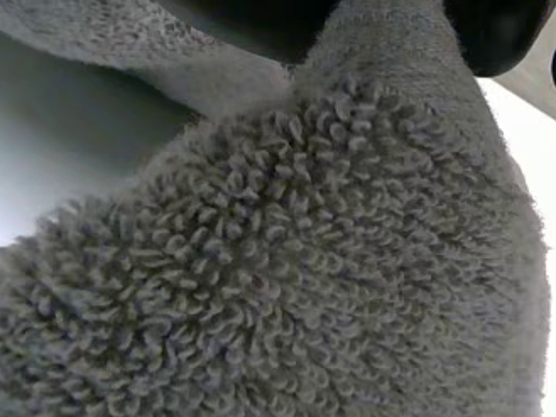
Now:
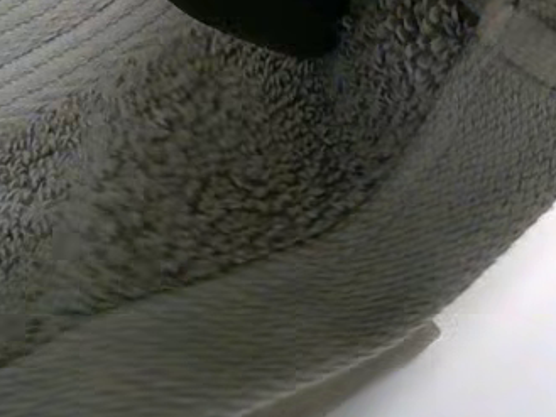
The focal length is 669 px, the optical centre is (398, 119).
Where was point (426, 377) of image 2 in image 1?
out of view
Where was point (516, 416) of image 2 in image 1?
out of view
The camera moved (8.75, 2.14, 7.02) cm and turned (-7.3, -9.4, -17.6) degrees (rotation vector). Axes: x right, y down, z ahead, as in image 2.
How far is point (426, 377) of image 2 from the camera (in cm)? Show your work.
Same point in image 1: out of view, so can't triangulate
Depth by eye ≈ 28.0 cm
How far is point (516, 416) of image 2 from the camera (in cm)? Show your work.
Same point in image 1: out of view, so can't triangulate
Depth by eye ≈ 29.3 cm
